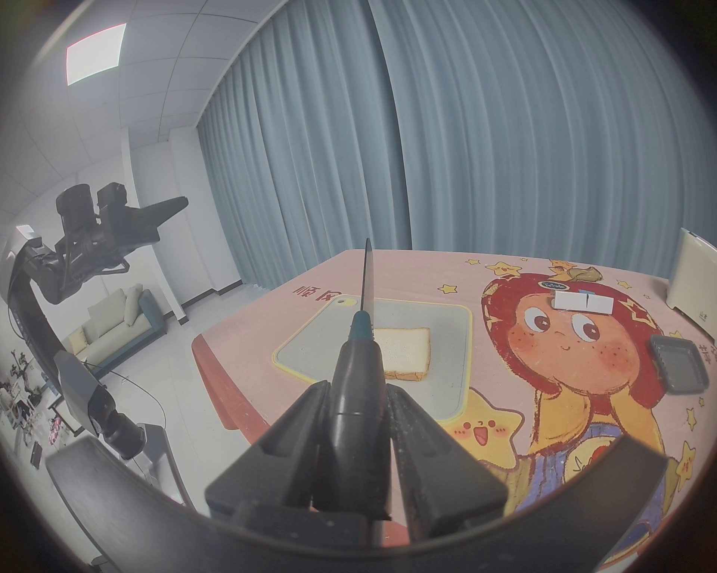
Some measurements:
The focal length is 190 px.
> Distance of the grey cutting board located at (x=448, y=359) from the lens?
20.5 centimeters.
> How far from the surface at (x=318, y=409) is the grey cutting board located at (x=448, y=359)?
18.7 centimeters.
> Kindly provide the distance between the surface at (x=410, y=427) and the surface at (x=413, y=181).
105.7 centimeters.
